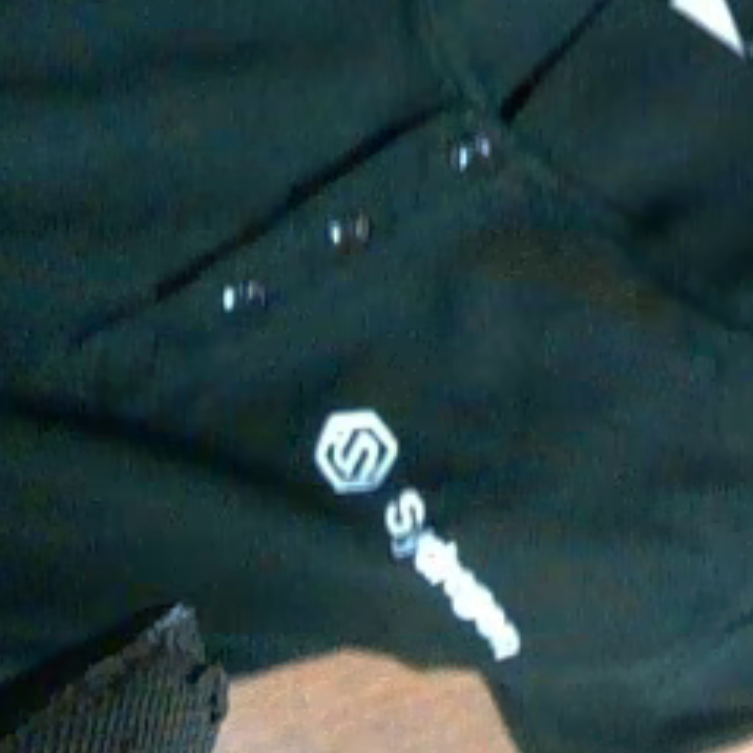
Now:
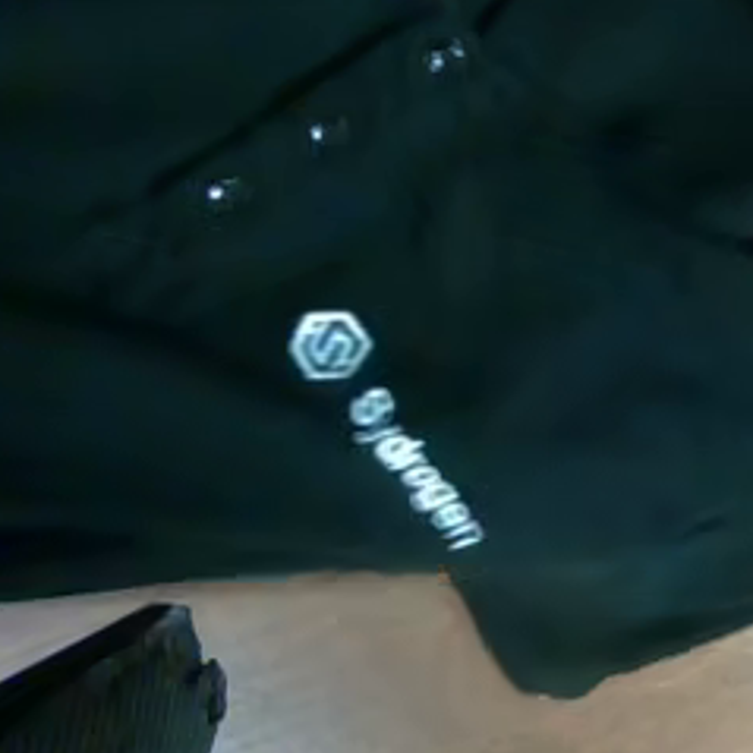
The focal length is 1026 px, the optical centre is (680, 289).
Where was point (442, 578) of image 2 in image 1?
[481, 683]
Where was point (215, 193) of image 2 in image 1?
[227, 296]
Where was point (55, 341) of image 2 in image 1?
[55, 455]
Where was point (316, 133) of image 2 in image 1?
[334, 231]
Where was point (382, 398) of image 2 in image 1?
[414, 507]
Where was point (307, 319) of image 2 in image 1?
[330, 427]
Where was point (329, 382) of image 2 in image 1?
[357, 494]
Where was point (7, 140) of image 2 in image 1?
[2, 246]
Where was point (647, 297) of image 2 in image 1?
[683, 390]
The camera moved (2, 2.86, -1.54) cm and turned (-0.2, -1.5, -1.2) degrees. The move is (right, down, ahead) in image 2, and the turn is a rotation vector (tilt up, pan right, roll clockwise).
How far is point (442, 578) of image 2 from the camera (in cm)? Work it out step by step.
In image 1: (481, 683)
Lens distortion: small
With the camera's turn undone = (481, 683) rotated by (0.2, 1.5, 1.2) degrees = (501, 673)
Shift in y = 673 - 578 = 95 px
Pixels from centre = 673 - 289 = 384 px
Depth = (focal length × move down - pixels from centre × move ahead) / shift = (1026 × 2.86 - 384 × (-1.54)) / 95 = (2934.36 - (-591.36)) / 95 = 3525.72 / 95 = 37.1 cm
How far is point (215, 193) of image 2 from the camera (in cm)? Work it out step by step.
In image 1: (227, 296)
Lens distortion: small
With the camera's turn undone = (227, 296) rotated by (0.2, 1.5, 1.2) degrees = (259, 283)
Shift in y = 283 - 193 = 90 px
Pixels from centre = 283 - 289 = -6 px
Depth = (focal length × move down - pixels from centre × move ahead) / shift = (1026 × 2.86 - (-6) × (-1.54)) / 90 = (2934.36 - 9.24) / 90 = 2925.12 / 90 = 32.5 cm
